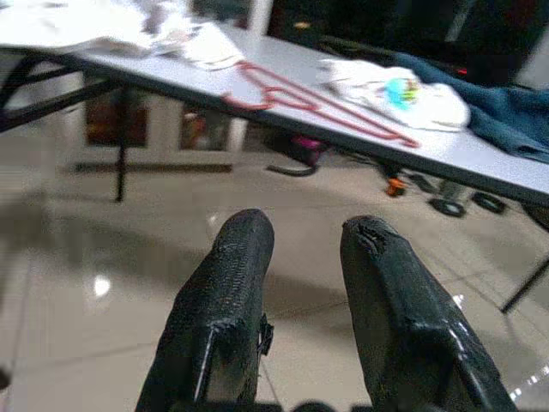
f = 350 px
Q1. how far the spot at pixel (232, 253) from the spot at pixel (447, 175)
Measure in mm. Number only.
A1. 456

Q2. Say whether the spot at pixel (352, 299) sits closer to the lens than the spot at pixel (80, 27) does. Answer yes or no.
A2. yes

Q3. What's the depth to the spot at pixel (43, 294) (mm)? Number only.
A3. 1003

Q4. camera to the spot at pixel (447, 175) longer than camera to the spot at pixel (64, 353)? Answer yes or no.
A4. no

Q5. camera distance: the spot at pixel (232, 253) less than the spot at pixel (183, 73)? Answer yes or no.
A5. yes

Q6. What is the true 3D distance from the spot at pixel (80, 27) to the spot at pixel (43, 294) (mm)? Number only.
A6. 827

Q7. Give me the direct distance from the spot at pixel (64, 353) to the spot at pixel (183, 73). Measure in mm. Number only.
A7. 791

